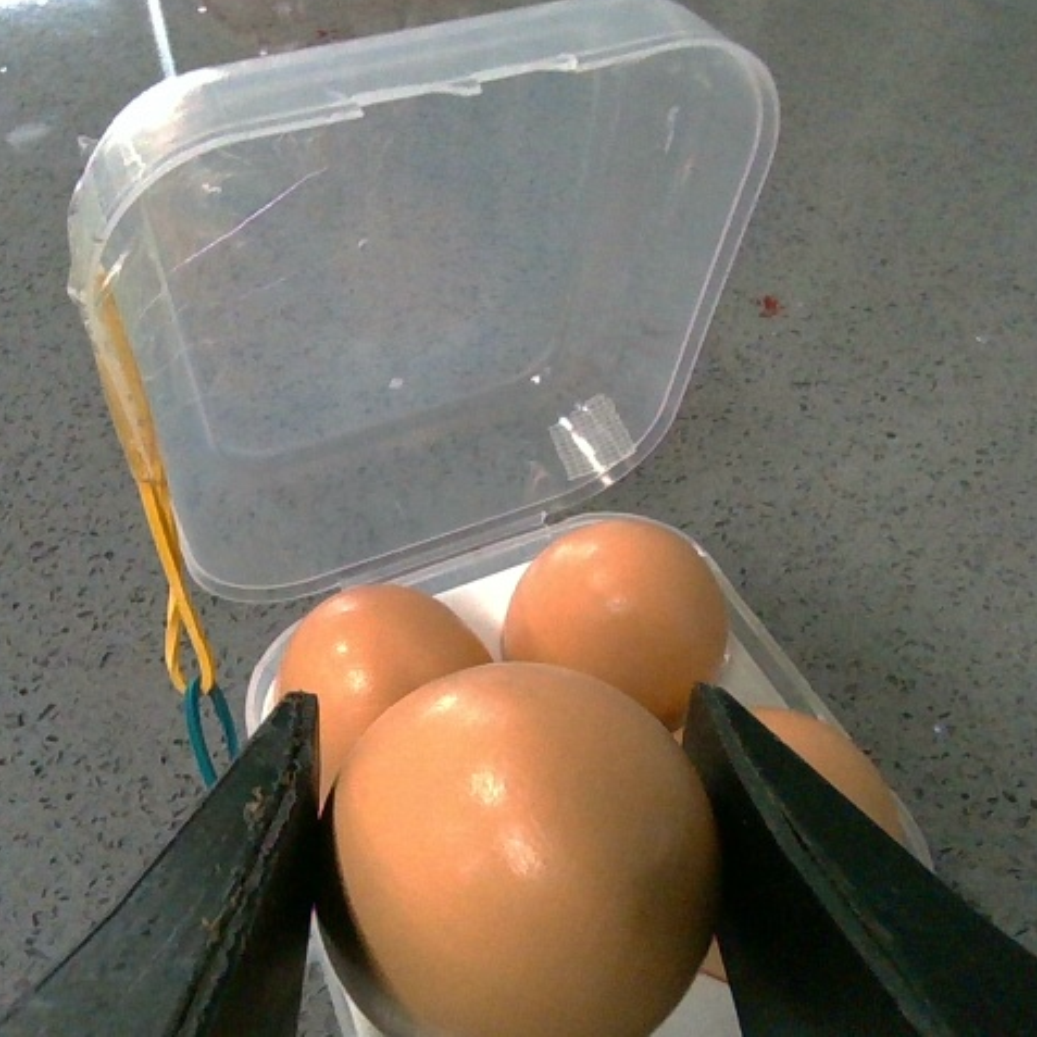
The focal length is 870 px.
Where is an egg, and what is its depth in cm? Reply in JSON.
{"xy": [525, 890], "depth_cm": 7.6}
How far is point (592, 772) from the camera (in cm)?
8.0
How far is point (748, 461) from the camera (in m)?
0.257
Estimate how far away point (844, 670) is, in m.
0.211
